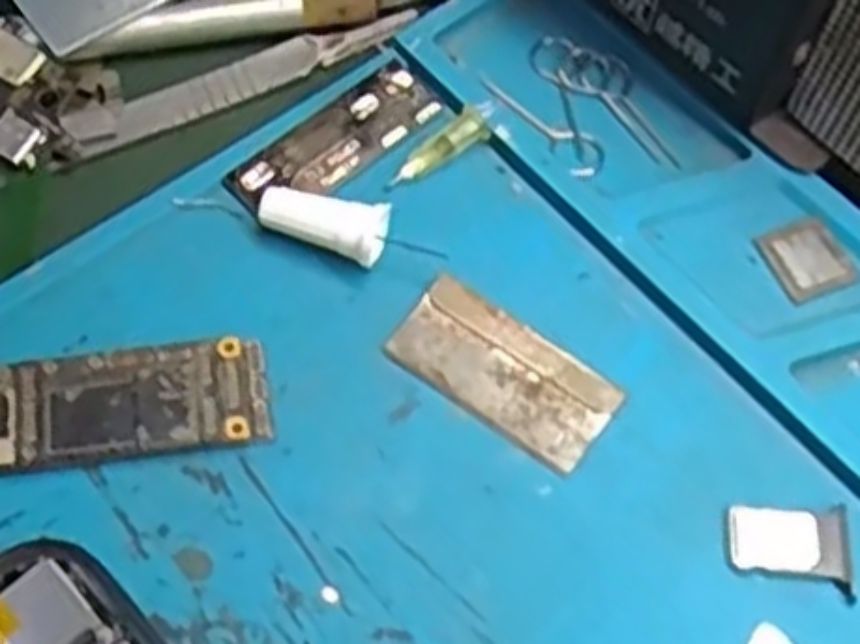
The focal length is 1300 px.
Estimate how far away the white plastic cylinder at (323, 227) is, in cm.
23.5
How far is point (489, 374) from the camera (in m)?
0.222
